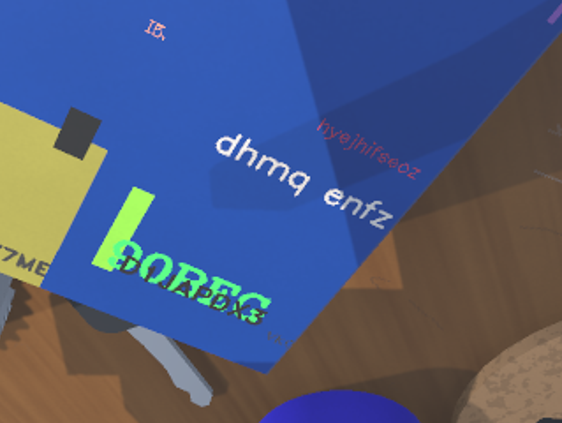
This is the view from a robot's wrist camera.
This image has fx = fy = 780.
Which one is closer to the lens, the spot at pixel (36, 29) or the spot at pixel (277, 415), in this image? spot at pixel (36, 29)
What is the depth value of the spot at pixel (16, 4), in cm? 10.0
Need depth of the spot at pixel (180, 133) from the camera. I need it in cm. 11.1
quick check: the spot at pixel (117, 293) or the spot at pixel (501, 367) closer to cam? spot at pixel (117, 293)
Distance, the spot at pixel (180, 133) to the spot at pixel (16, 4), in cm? 2.7
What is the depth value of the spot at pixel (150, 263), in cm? 12.6
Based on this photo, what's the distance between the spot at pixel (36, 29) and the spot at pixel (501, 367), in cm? 13.1
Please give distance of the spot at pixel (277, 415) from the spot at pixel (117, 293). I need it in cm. 8.0
